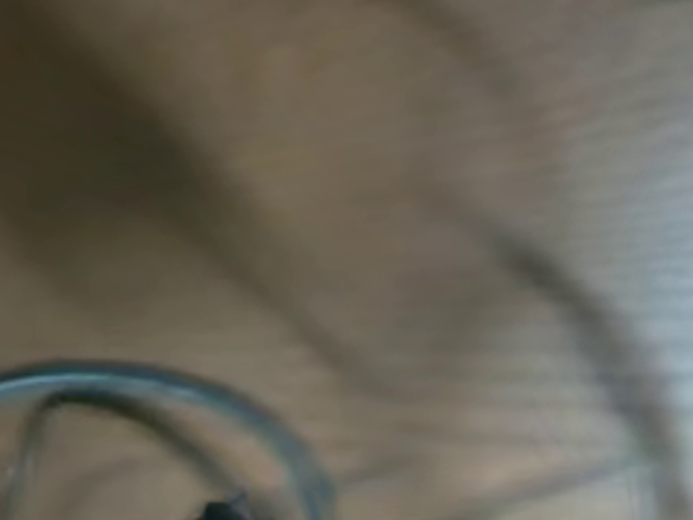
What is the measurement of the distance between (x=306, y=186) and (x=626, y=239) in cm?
9.8

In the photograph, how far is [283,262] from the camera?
0.976 feet

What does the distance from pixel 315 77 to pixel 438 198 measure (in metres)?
0.047

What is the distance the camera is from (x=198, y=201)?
31.0cm

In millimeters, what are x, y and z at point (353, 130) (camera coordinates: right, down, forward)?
(3, -35, 261)

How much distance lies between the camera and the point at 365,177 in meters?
0.265

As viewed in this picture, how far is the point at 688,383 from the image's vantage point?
225mm

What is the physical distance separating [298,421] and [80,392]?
0.113 meters

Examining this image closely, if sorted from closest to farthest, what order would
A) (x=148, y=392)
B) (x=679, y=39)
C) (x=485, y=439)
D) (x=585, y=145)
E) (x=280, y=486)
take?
(x=679, y=39) → (x=585, y=145) → (x=485, y=439) → (x=280, y=486) → (x=148, y=392)

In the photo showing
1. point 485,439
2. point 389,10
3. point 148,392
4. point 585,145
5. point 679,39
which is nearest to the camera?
point 679,39

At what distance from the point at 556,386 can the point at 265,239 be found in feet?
0.330

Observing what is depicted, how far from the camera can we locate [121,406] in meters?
0.382

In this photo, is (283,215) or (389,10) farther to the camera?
(283,215)

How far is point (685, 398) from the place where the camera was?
228 mm

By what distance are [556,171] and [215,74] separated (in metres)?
0.109

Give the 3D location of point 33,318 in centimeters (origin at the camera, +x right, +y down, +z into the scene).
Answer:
(-11.7, 2.2, 39.6)

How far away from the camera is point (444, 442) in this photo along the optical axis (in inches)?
11.20

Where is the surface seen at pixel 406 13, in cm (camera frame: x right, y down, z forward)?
(1.6, -6.1, 23.6)

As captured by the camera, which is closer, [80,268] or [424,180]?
[424,180]

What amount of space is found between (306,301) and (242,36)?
8.0 cm

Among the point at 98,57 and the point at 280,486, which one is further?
the point at 280,486

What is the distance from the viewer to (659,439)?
0.237m

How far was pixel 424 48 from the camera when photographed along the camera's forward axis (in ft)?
0.775
